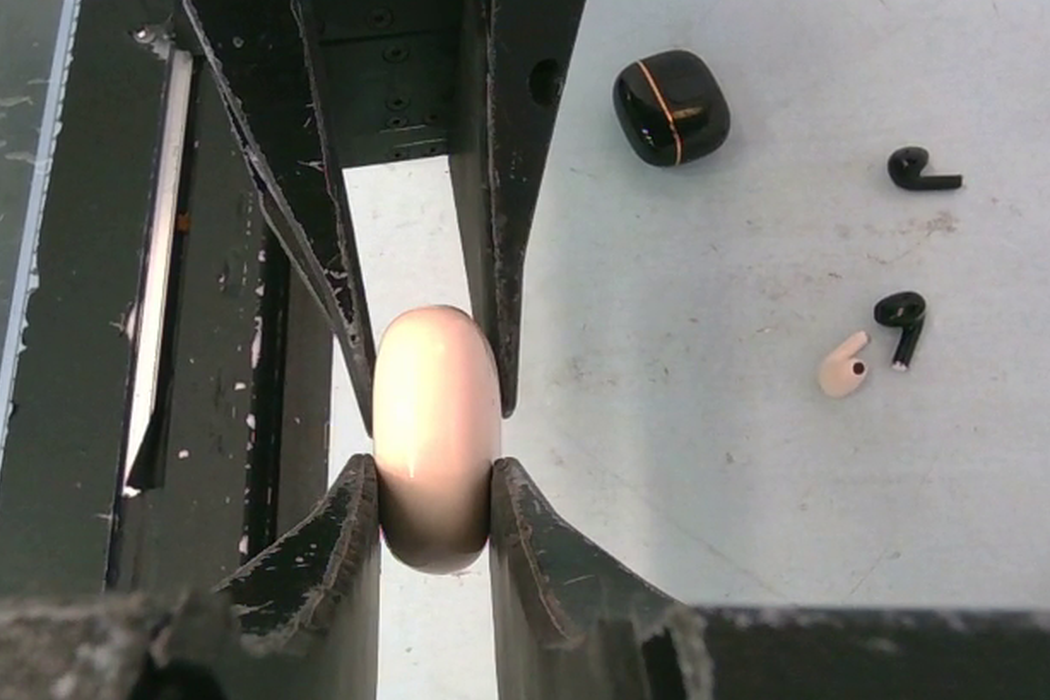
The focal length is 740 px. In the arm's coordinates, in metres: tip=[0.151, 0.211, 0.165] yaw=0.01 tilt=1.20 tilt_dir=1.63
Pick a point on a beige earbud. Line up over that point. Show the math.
Beige earbud: pixel (843, 368)
Going straight down, the gripper lands at: (437, 474)
Gap right in the picture ~ 0.142 m
Gap up in the picture ~ 0.066 m
Picture right, in the arm's axes = (cos(yaw), sin(yaw)) = (cos(0.01), sin(0.01)) = (1.000, 0.010)
Picture up, in the arm's axes = (-sin(yaw), cos(yaw)) = (-0.010, 1.000)
Move = gap right * picture right + gap up * picture up = 0.142 * (1.000, 0.010) + 0.066 * (-0.010, 1.000) = (0.141, 0.067) m
Goal = tip + move = (0.151, 0.211) + (0.141, 0.067) = (0.292, 0.278) m
Distance to move = sqrt(0.141**2 + 0.067**2) = 0.156 m
Lined up already (within 0.02 m)? 0.156 >= 0.02, so no
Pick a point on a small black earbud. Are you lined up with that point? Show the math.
Small black earbud: pixel (900, 312)
Going straight down, the gripper lands at: (437, 474)
Gap right in the picture ~ 0.170 m
Gap up in the picture ~ 0.091 m
Picture right, in the arm's axes = (cos(yaw), sin(yaw)) = (cos(0.01), sin(0.01)) = (1.000, 0.010)
Picture up, in the arm's axes = (-sin(yaw), cos(yaw)) = (-0.010, 1.000)
Move = gap right * picture right + gap up * picture up = 0.170 * (1.000, 0.010) + 0.091 * (-0.010, 1.000) = (0.169, 0.093) m
Goal = tip + move = (0.151, 0.211) + (0.169, 0.093) = (0.320, 0.304) m
Distance to move = sqrt(0.169**2 + 0.093**2) = 0.193 m
Lined up (within 0.02 m)? 0.193 >= 0.02, so no
